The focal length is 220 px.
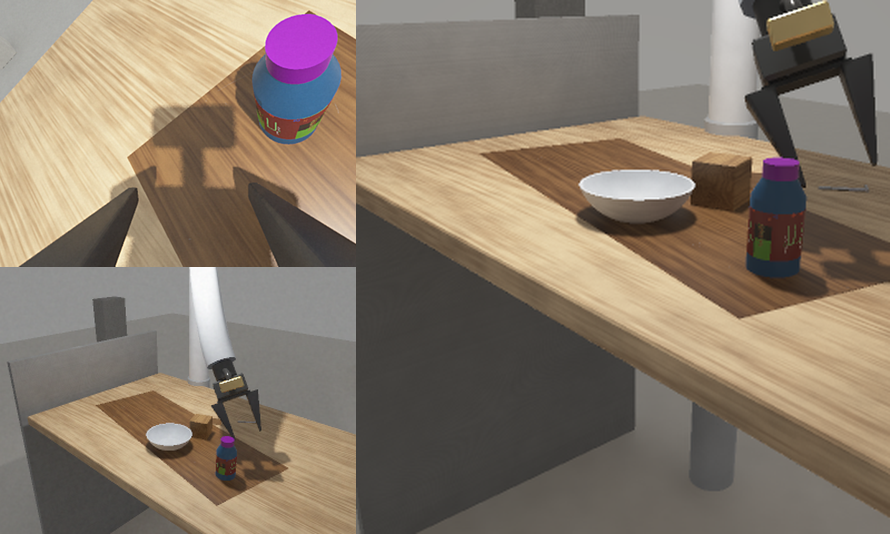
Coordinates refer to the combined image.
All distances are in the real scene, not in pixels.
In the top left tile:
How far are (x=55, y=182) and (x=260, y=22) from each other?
0.285m

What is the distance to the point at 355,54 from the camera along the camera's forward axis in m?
0.170

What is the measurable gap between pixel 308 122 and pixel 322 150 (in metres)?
0.051

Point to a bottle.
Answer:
(296, 78)

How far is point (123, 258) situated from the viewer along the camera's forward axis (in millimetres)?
198

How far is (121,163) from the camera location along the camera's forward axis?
231mm

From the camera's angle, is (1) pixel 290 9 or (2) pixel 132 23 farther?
(2) pixel 132 23

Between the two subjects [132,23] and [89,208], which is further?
[132,23]

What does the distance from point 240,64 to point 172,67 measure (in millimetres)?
77

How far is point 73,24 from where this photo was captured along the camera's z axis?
0.348 metres

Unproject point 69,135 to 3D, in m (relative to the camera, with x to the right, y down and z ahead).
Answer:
(-0.131, 0.003, 0.275)

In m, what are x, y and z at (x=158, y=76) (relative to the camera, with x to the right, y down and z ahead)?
(-0.022, -0.066, 0.248)

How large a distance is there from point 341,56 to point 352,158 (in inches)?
3.49

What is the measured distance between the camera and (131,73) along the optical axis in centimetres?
26.6

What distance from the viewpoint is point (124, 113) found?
251 mm

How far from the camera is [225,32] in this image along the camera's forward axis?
230 mm

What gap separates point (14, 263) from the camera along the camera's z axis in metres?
0.246
